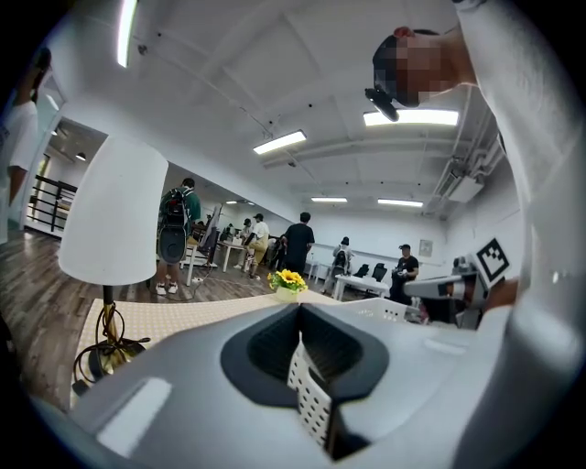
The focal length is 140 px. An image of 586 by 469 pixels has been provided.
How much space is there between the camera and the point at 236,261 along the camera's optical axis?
4.538 meters

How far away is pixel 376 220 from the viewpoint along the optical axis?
4300 millimetres

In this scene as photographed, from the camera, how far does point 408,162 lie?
92.57 inches

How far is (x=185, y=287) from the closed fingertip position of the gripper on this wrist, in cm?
260.2

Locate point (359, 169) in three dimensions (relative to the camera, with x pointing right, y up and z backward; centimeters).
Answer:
(164.2, 166.2, -315.0)

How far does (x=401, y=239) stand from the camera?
12.640 ft

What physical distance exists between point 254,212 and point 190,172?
3.529m

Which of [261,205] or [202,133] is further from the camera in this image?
[261,205]

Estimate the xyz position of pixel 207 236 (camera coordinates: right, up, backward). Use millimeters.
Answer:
(-1984, -64, -2823)

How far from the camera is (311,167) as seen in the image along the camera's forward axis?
141.64 inches

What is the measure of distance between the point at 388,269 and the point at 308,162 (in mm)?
4152

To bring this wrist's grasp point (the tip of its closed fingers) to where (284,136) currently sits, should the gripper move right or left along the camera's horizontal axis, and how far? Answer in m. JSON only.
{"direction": "left", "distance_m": 0.181}

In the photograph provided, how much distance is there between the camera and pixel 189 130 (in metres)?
2.136

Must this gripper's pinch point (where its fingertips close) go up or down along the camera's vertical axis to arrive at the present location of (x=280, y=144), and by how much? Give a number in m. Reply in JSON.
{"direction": "up", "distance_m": 1.611}

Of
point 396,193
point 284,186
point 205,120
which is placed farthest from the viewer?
point 284,186

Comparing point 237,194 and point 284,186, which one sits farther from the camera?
point 284,186

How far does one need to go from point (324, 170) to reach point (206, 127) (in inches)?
126.00

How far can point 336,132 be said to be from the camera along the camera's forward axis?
2.412 metres

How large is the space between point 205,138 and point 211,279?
3139mm

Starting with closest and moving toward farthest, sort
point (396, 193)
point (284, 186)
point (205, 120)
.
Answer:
point (205, 120) < point (396, 193) < point (284, 186)

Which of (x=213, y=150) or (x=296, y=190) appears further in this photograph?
(x=296, y=190)

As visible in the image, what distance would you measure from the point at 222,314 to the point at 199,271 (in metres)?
2.900

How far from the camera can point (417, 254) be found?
11.587 feet

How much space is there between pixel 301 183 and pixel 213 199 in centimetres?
376.9

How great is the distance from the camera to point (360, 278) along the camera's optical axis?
7.166ft

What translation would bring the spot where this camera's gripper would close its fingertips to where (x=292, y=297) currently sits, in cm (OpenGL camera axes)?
(-2.2, -31.5, -65.1)

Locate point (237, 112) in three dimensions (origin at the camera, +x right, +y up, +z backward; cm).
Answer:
(-122.2, 259.8, -224.6)
